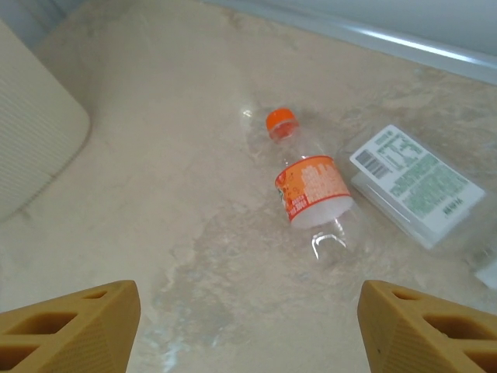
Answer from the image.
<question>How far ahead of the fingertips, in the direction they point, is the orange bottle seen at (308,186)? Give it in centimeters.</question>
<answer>15.2 cm.</answer>
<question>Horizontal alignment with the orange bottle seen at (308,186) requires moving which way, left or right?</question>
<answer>Right.</answer>
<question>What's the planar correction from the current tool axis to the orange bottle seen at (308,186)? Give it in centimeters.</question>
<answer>Right 4.8 cm and down 4.0 cm.</answer>
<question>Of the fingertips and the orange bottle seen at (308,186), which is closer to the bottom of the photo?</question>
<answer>The fingertips.</answer>
